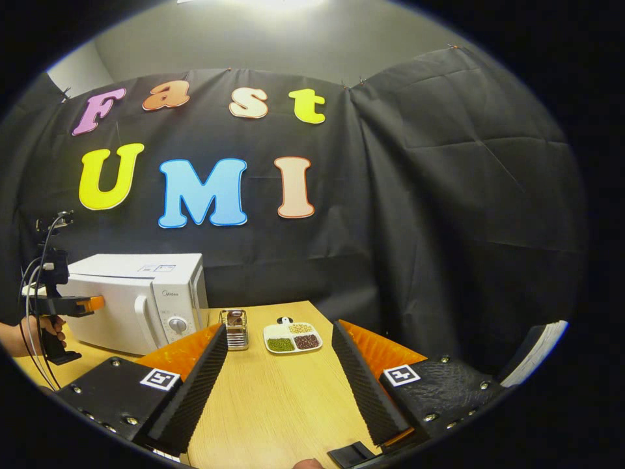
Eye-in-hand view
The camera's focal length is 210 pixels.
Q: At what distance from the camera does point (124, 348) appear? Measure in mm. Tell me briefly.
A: Point (124, 348) sits 292mm from the camera.
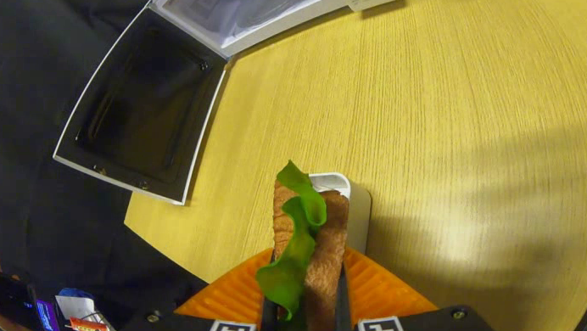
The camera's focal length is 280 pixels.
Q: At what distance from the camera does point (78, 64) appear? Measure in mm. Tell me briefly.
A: Point (78, 64) sits 1003mm from the camera.
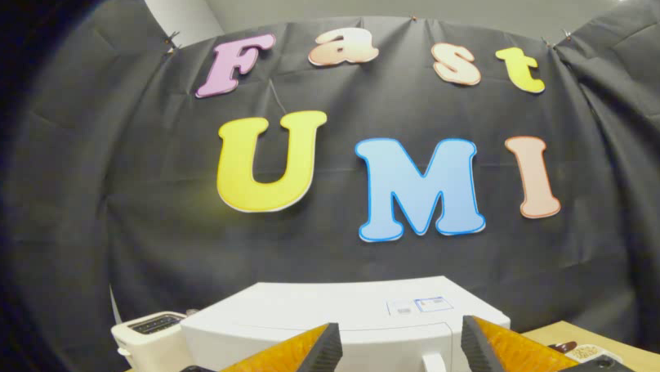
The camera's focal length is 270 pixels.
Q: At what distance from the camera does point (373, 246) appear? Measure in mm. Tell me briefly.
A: Point (373, 246) sits 664mm from the camera.
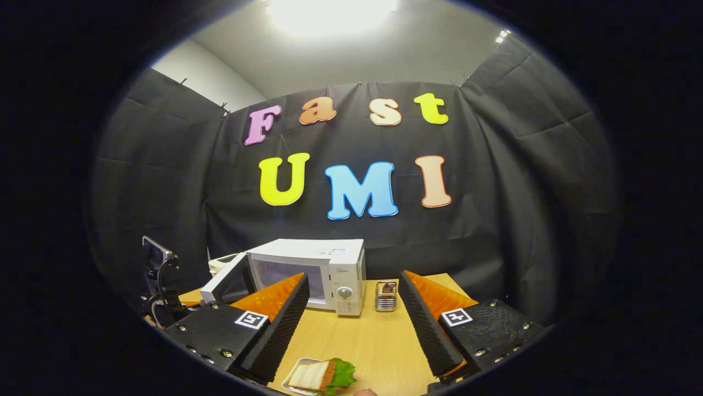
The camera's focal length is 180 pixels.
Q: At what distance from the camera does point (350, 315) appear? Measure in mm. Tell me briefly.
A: Point (350, 315) sits 460mm from the camera.
